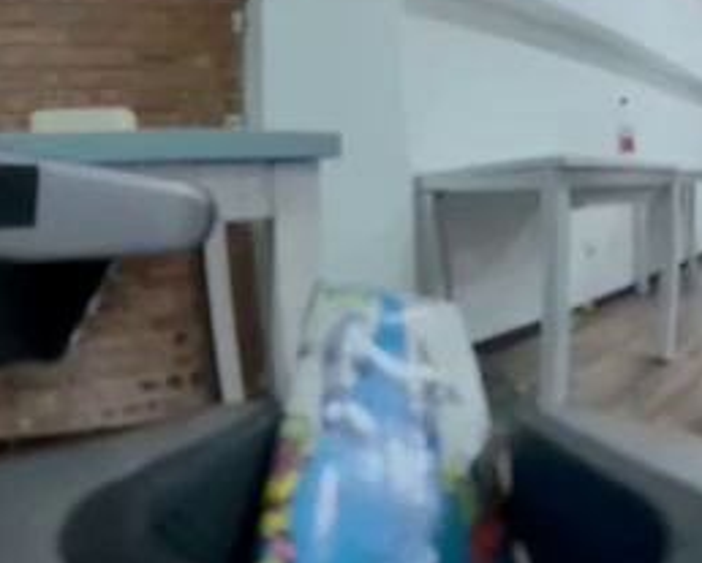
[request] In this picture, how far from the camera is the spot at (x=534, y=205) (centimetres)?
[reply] 165.8 centimetres
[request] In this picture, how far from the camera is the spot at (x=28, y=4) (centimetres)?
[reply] 76.7 centimetres
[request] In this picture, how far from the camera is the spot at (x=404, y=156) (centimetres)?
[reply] 109.9 centimetres
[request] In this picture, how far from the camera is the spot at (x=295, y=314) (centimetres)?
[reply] 40.9 centimetres
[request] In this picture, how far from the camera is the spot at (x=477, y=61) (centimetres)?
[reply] 141.8 centimetres
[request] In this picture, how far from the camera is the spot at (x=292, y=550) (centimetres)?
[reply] 7.7 centimetres
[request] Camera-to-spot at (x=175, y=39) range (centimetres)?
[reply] 95.3 centimetres
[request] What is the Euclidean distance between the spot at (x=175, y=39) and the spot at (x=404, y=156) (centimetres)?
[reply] 71.7 centimetres
